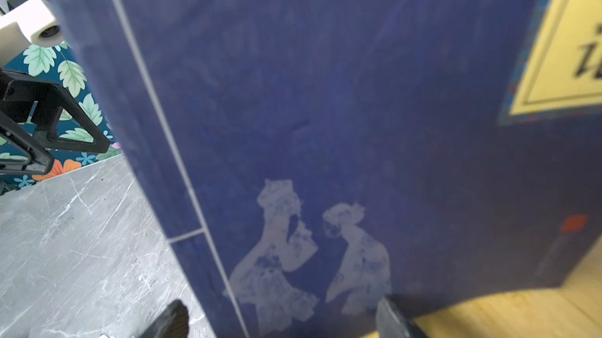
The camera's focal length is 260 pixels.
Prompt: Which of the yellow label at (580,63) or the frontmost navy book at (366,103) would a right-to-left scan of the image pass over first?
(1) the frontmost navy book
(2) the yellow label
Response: 2

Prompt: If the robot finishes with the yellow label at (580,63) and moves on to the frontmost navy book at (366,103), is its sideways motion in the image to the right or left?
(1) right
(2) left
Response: 2

